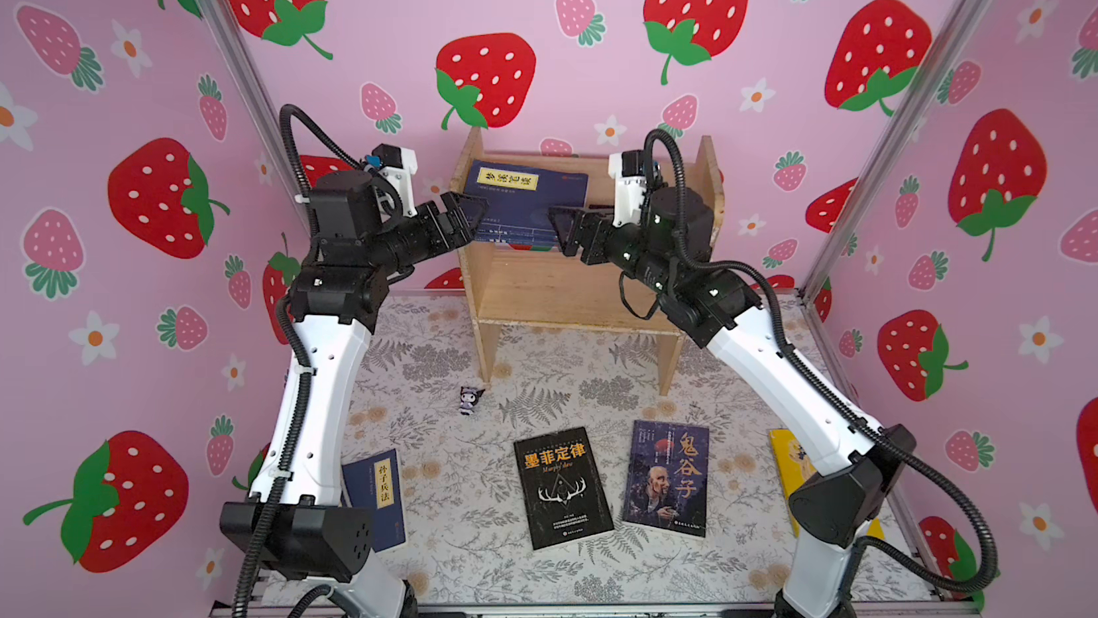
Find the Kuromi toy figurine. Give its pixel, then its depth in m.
(468, 398), 1.009 m
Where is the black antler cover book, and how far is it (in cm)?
(564, 496), 88.6 cm
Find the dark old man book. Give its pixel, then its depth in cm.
(666, 483), 90.6 cm
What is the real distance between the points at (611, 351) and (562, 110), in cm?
52.2
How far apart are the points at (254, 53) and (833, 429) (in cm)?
105.2
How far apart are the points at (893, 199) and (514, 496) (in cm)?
95.1
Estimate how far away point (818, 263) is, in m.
1.206
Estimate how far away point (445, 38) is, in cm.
83.8
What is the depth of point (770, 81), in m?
0.896
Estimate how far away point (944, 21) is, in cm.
81.2
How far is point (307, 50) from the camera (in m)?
0.836
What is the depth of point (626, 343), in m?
1.145
